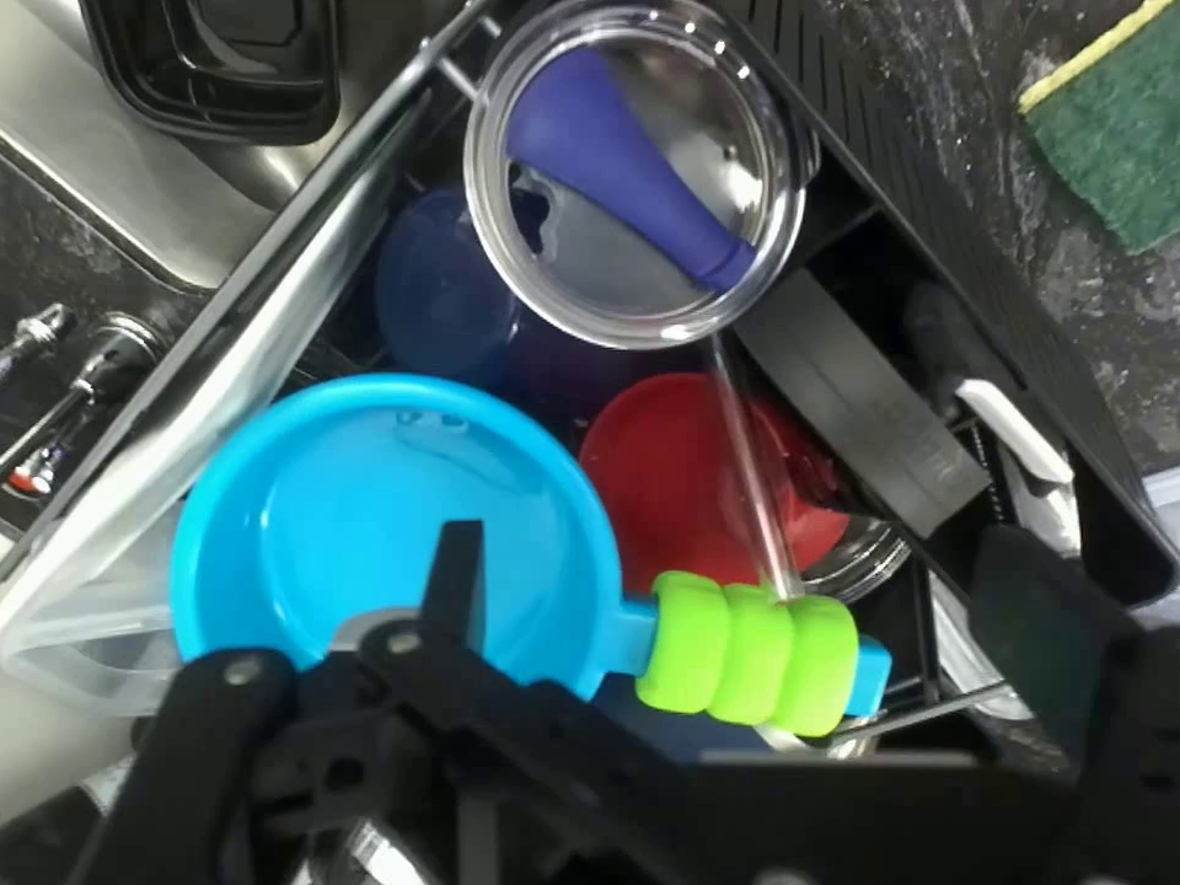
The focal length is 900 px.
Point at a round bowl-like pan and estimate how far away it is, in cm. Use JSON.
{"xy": [336, 492], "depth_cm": 27.1}
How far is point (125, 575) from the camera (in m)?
0.331
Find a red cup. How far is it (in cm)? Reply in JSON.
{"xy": [680, 479], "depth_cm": 30.2}
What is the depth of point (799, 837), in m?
0.076
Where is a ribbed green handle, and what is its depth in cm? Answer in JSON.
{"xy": [747, 658], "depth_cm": 23.6}
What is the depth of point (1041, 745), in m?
0.573
